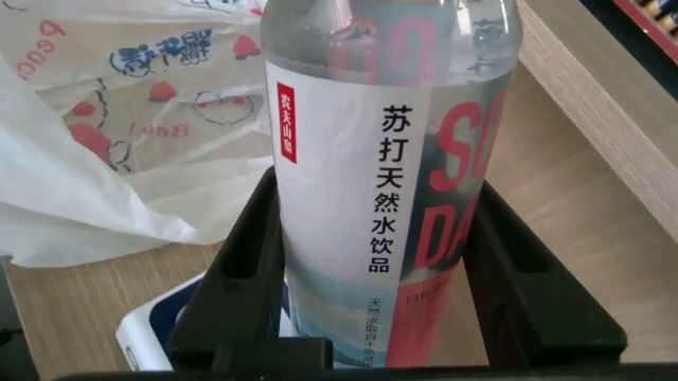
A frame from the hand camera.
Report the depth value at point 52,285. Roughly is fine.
25cm

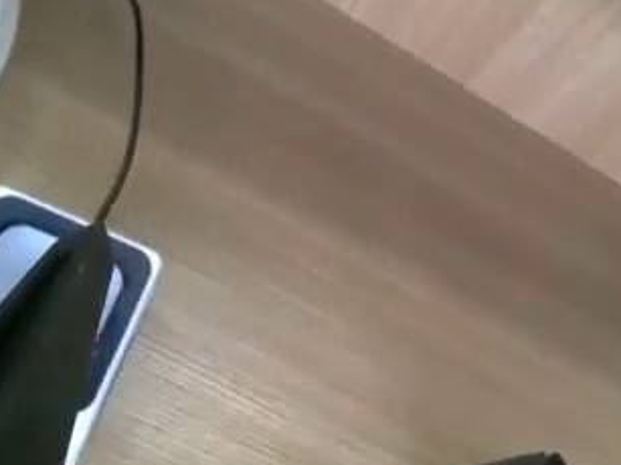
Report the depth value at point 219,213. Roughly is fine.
46cm

